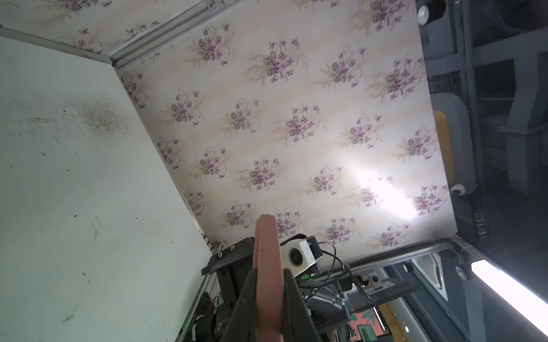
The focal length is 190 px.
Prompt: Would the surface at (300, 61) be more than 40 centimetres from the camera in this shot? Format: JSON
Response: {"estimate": true}

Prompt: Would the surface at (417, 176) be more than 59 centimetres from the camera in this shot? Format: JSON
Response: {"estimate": true}

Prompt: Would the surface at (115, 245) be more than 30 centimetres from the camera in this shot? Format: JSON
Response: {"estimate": true}

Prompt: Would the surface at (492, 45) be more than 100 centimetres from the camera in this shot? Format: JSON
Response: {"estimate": true}

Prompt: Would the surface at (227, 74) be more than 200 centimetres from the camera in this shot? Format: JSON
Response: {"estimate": false}

